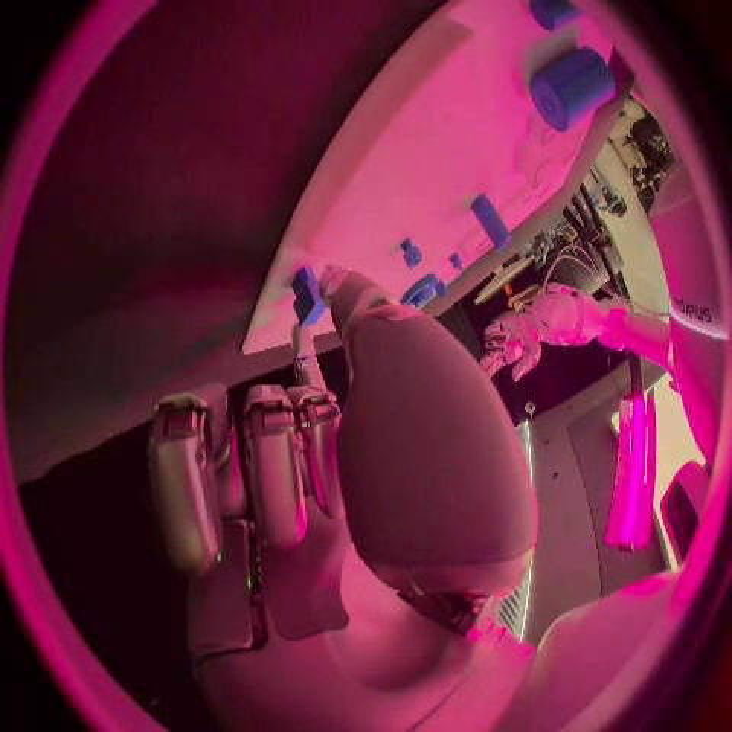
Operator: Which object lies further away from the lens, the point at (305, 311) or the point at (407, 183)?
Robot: The point at (305, 311)
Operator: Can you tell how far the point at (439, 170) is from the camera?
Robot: 3.5 inches
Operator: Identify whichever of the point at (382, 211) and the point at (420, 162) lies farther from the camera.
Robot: The point at (382, 211)
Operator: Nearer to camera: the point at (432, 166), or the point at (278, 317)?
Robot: The point at (432, 166)
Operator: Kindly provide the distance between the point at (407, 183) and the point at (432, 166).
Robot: 0.6 inches
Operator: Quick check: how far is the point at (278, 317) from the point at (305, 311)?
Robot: 2.1 inches
